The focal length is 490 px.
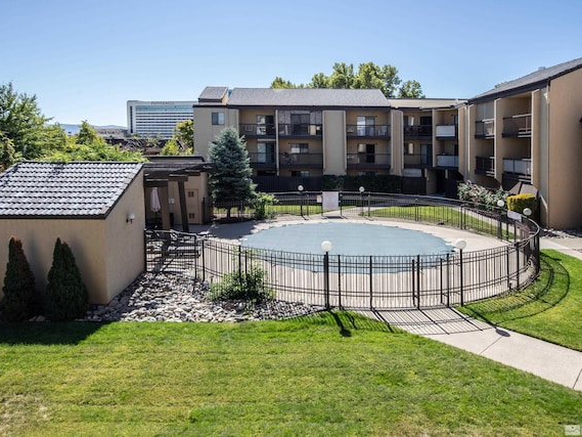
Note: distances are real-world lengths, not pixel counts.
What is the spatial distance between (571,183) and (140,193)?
21.0m

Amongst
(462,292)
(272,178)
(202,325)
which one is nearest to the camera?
(202,325)

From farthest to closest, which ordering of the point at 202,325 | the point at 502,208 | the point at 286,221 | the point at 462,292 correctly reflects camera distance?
the point at 286,221, the point at 502,208, the point at 462,292, the point at 202,325

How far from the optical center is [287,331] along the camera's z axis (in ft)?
36.2

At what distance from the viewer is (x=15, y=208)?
41.6ft

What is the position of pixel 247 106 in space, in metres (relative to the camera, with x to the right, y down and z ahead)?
(-3.61, -9.12, 39.93)

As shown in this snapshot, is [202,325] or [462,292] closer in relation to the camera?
[202,325]

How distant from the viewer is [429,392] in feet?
27.0

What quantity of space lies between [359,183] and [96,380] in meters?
33.0

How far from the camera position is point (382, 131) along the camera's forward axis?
136 feet

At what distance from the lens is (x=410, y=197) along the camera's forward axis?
3554 cm

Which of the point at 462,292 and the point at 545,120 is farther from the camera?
the point at 545,120

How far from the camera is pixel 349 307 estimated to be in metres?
12.9

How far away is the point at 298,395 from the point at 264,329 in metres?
3.12

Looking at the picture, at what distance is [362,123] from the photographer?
42.3 metres

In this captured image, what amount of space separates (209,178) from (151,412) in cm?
2406

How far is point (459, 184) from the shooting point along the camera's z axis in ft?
113

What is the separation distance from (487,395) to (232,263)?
10.3 meters

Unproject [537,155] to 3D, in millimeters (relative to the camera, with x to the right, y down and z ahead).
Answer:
(12859, -3311, 25808)

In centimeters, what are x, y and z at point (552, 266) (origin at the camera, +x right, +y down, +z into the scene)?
(899, 165, 1700)

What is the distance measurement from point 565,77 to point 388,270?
14999 mm

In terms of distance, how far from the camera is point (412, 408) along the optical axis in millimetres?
7728

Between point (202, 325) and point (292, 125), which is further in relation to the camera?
point (292, 125)
